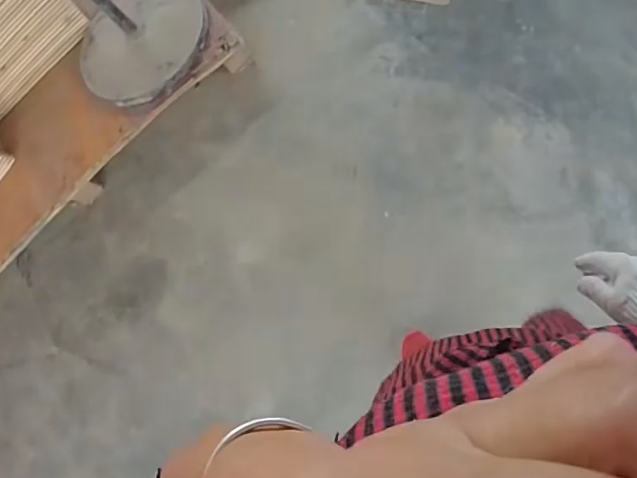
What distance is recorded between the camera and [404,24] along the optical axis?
4.671 feet

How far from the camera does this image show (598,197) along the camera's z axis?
1.236 metres

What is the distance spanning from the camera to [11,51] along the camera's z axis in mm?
1345

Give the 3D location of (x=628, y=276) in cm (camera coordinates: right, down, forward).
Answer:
(32.6, 3.7, 47.7)

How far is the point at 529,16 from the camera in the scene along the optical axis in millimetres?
1334

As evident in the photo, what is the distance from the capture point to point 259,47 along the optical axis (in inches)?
59.51

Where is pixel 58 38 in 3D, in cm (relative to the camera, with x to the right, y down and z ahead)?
(-82.3, -65.2, 143.3)

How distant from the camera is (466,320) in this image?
51.97 inches

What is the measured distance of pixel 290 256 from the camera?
4.569 feet

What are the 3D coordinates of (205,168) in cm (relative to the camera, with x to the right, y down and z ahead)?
(-32.7, -20.6, 148.3)

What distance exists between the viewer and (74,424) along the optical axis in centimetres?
140.6

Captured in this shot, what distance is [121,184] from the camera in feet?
4.944

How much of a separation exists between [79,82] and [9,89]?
0.263 meters
